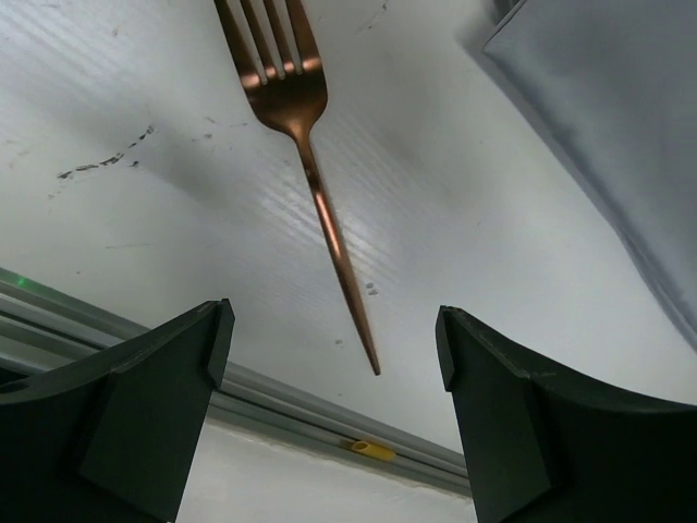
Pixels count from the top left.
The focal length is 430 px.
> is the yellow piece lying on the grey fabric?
No, the yellow piece is in the metal rail, not on the grey fabric.
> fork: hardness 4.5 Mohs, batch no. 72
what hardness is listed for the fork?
4.5 Mohs
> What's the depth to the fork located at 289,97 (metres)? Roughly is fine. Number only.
0.14
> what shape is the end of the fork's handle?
It tapers to a narrow point.
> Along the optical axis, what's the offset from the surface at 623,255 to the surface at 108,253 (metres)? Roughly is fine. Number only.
-0.05
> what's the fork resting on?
The fork is on a scuffed white surface.
